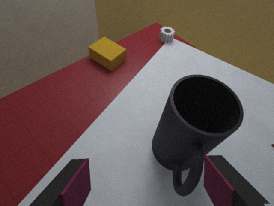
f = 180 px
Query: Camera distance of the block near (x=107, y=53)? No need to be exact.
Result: about 31cm
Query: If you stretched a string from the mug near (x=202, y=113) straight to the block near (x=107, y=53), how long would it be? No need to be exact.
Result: about 19cm
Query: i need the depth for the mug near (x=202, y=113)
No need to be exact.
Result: about 21cm
